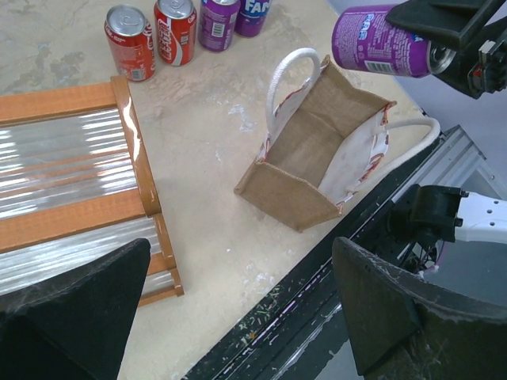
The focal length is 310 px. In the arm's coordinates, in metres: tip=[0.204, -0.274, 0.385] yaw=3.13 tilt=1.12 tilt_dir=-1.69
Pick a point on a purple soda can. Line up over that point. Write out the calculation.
Purple soda can: pixel (368, 43)
Going straight down, the gripper lands at: (195, 270)
Offset right in the picture ≈ 0.137 m
Offset up in the picture ≈ 0.206 m
Picture right, in the arm's axes = (cos(yaw), sin(yaw)) = (cos(3.13), sin(3.13)) = (-1.000, 0.012)
Picture up, in the arm's axes = (-sin(yaw), cos(yaw)) = (-0.012, -1.000)
Move = offset right × picture right + offset up × picture up = 0.137 × (-1.000, 0.012) + 0.206 × (-0.012, -1.000) = (-0.139, -0.204) m
New position = tip + move = (0.204, -0.274) + (-0.139, -0.204) = (0.065, -0.478) m
Distance to move = √((-0.139)² + (-0.204)²) = 0.247 m
Already lined up (within 0.02 m)? 0.247 ≥ 0.02, so no
